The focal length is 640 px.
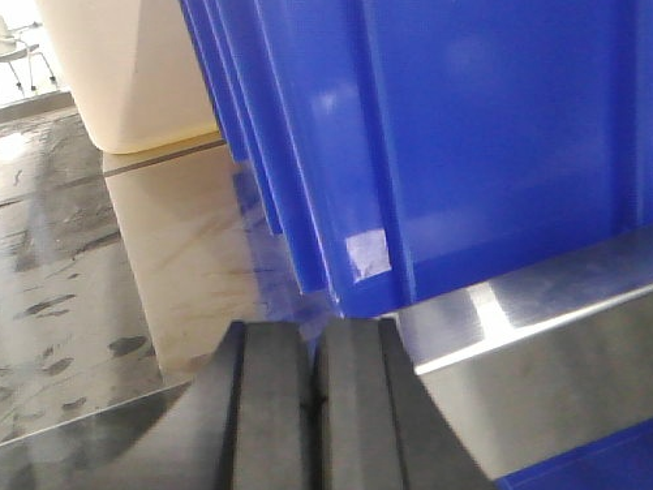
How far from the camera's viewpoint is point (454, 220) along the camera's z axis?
0.245 metres

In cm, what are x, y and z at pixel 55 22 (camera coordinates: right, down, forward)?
(-22.2, -18.2, 51.1)

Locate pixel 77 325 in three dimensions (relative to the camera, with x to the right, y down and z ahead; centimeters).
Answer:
(-12.6, 4.1, 32.7)

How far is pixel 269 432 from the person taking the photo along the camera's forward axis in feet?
0.285

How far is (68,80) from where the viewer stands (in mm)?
543

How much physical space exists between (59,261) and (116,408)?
17.9 cm

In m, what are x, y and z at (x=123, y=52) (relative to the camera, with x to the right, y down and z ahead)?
(-0.172, -0.163, 0.531)

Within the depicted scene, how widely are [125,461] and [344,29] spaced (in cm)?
15.9

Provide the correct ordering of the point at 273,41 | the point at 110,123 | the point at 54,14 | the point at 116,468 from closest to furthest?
the point at 116,468 → the point at 273,41 → the point at 54,14 → the point at 110,123

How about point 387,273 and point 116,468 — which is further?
point 387,273

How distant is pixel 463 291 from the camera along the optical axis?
0.817 ft

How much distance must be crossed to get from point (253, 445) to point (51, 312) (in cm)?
29.6

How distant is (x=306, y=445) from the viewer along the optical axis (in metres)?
0.086

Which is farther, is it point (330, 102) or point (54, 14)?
point (54, 14)

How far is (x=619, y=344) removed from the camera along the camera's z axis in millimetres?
230

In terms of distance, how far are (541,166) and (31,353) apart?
9.73 inches

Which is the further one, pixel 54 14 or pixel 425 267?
pixel 54 14

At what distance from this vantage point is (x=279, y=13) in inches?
7.80

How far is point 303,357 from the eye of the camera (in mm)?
104

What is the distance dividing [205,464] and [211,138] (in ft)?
1.714

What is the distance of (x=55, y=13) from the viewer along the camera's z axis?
506 millimetres

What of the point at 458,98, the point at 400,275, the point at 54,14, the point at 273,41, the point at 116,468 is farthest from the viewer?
the point at 54,14

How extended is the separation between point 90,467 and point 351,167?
0.461 ft
